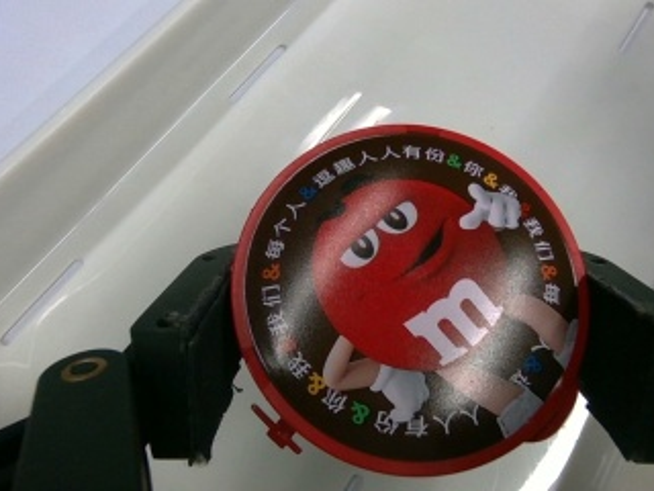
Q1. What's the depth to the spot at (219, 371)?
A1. 3.0 inches

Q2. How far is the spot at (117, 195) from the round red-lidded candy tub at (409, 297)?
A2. 5.5 inches

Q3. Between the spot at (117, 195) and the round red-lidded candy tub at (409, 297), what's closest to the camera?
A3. the round red-lidded candy tub at (409, 297)

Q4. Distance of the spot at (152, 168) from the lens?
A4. 6.9 inches

